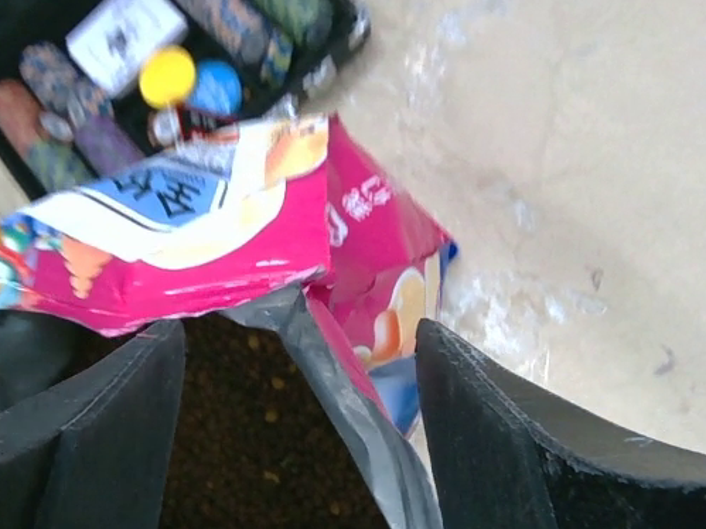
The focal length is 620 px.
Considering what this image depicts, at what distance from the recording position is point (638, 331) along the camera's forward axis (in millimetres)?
433

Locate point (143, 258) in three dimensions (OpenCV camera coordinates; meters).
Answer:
(-0.065, -0.002, 0.187)

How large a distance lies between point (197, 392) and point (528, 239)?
10.19 inches

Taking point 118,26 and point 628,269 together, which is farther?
point 118,26

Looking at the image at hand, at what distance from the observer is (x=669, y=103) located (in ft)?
1.497

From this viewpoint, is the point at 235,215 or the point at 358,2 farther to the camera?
the point at 358,2

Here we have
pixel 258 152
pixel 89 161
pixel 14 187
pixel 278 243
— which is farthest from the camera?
pixel 14 187

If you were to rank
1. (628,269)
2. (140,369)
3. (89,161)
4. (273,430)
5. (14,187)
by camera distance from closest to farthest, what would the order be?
(140,369) → (273,430) → (628,269) → (89,161) → (14,187)

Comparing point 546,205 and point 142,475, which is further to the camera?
point 546,205

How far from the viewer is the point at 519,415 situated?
0.090m

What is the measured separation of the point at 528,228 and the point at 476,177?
0.054 m

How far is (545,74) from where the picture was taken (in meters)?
0.473

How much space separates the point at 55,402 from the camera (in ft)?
0.294

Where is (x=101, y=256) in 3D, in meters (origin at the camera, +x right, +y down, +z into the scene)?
(-0.077, -0.002, 0.182)

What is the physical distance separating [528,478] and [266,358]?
0.282 m

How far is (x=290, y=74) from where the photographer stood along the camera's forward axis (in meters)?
0.464

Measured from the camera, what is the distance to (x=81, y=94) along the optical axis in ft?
1.606

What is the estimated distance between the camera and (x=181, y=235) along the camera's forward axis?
0.194 metres

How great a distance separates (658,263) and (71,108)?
0.464 meters

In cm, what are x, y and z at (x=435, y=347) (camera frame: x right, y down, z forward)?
(1.6, 1.7, 12.5)

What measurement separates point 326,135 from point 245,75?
0.280 metres

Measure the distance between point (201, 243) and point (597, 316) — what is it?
33.3cm

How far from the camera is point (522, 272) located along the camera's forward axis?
1.479ft
